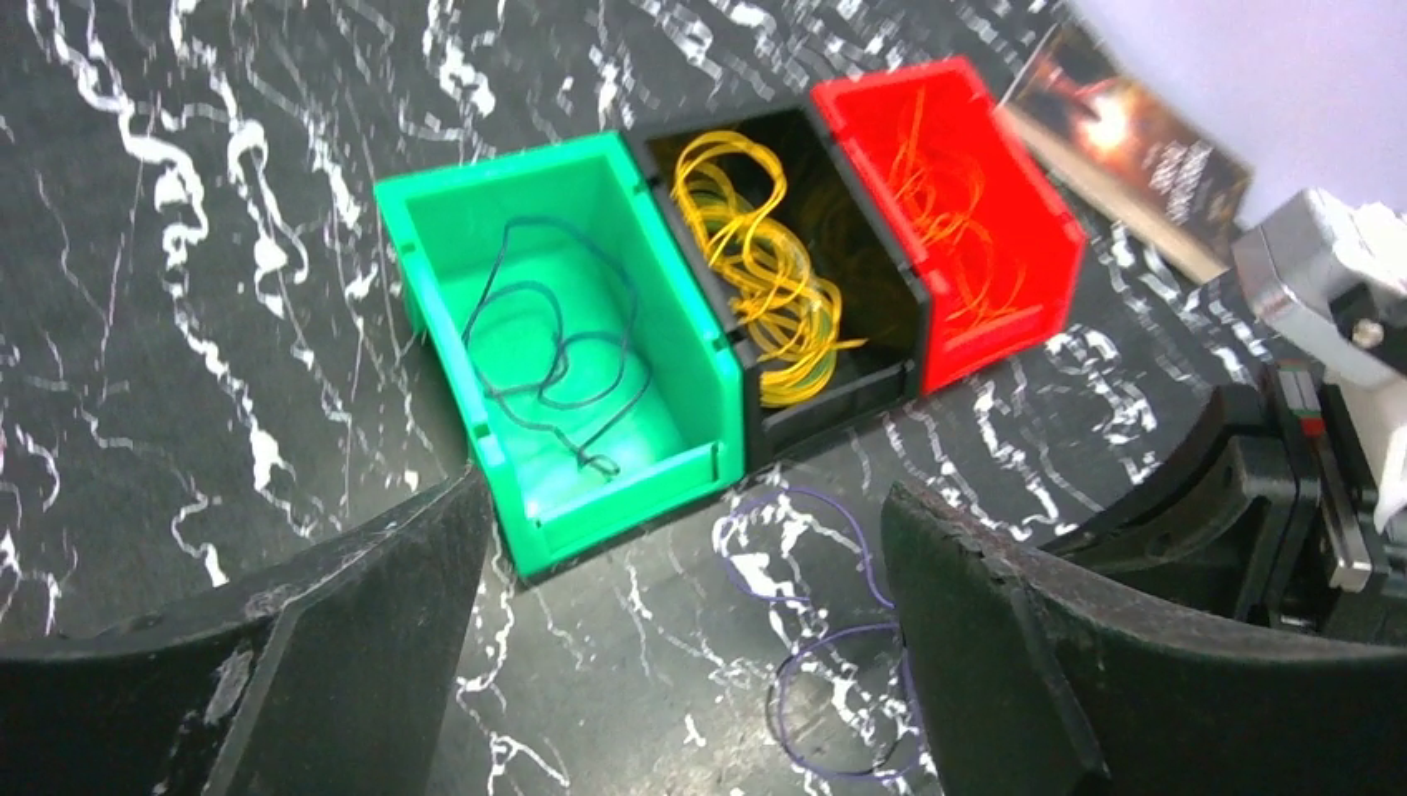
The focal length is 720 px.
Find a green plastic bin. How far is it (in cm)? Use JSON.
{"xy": [573, 181], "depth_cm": 36.1}
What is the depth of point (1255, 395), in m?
0.216
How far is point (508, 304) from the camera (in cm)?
39.4
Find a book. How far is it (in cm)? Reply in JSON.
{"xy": [1145, 166], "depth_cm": 56.3}
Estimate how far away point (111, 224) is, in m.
0.358
